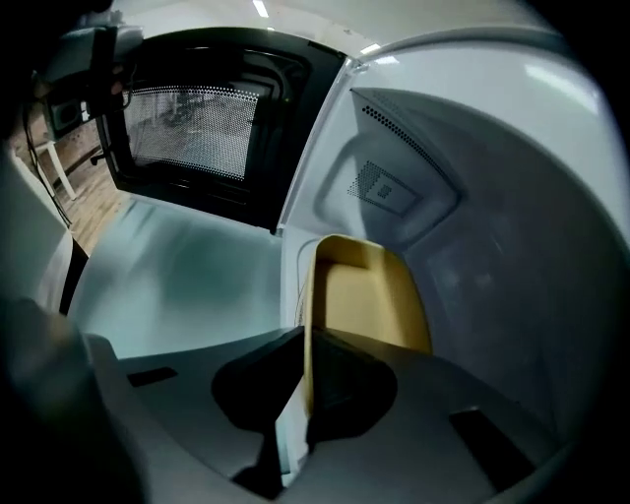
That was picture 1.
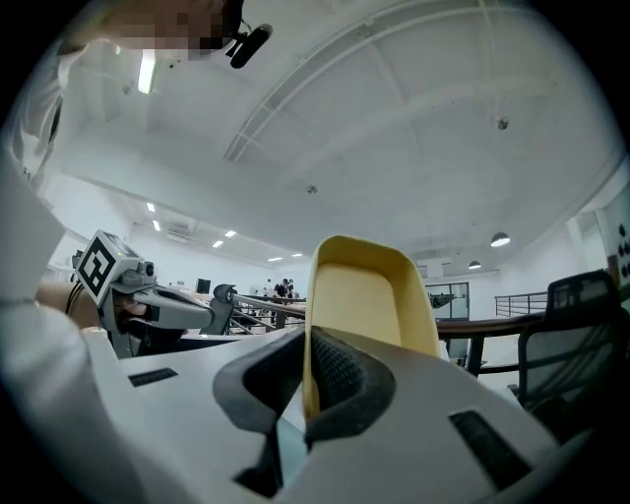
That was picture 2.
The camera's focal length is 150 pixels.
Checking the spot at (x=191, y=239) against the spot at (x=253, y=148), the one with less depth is the spot at (x=253, y=148).
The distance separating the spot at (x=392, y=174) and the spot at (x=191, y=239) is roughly 7.352 meters.
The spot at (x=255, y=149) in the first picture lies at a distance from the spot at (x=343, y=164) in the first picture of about 0.105 meters.
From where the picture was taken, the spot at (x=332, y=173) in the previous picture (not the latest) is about 0.161 meters away.
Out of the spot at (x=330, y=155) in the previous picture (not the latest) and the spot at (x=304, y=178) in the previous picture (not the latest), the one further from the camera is the spot at (x=304, y=178) in the previous picture (not the latest).
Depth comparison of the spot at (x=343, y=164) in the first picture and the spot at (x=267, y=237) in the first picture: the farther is the spot at (x=267, y=237) in the first picture.
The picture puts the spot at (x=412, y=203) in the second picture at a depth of 3.246 meters.
